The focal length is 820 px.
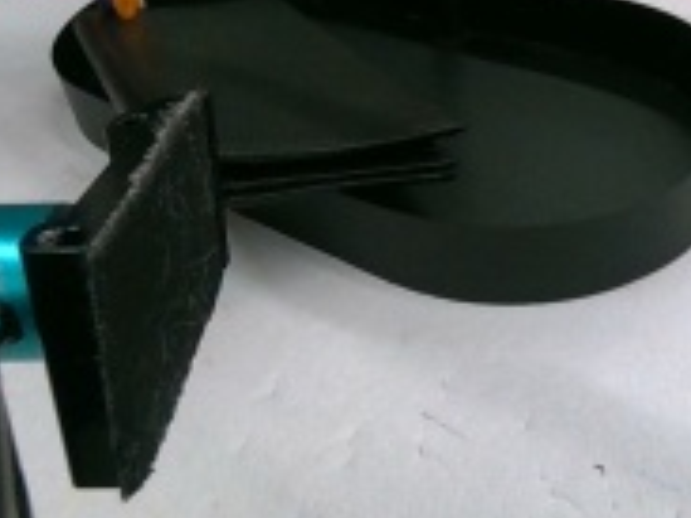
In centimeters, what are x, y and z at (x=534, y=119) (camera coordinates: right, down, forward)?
(7.4, -5.5, 31.2)

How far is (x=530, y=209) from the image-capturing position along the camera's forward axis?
10.66 inches

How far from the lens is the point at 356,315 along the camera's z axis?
24.7cm

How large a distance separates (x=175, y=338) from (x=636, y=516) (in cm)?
13.2

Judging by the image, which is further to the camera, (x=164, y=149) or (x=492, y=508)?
(x=492, y=508)

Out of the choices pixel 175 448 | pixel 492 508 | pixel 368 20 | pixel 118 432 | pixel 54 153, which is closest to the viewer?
pixel 118 432

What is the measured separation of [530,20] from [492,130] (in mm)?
68

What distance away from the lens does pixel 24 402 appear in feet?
0.797

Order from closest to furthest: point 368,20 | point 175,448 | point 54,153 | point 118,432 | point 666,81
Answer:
1. point 118,432
2. point 175,448
3. point 666,81
4. point 54,153
5. point 368,20

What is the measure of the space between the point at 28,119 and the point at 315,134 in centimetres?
18.6

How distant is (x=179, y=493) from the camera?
0.692 ft

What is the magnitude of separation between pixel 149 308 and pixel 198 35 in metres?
0.270

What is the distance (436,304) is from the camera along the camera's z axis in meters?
0.245

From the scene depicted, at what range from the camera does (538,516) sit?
0.190 metres

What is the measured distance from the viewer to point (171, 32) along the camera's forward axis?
0.342 m

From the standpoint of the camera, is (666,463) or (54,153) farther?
(54,153)

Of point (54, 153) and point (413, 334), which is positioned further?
point (54, 153)

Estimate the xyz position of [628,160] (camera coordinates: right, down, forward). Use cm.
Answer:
(10.1, -3.5, 28.3)

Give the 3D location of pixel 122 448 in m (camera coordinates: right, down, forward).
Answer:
(-0.022, 0.019, 0.086)

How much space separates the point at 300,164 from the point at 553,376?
3.68 inches

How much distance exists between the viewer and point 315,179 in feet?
0.790

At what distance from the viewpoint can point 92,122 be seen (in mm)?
332

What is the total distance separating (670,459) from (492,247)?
0.231ft
